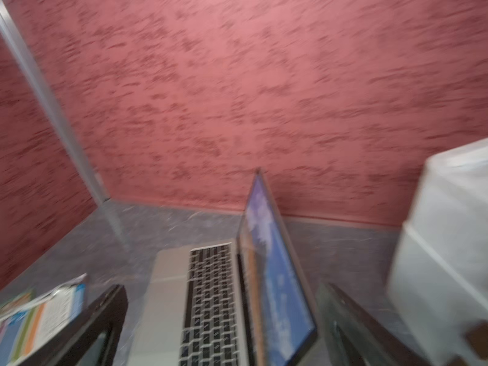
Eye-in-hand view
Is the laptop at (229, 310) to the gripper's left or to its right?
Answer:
Right
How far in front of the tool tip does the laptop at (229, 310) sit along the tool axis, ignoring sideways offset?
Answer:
18.5 centimetres
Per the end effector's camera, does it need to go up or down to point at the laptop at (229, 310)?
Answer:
Down
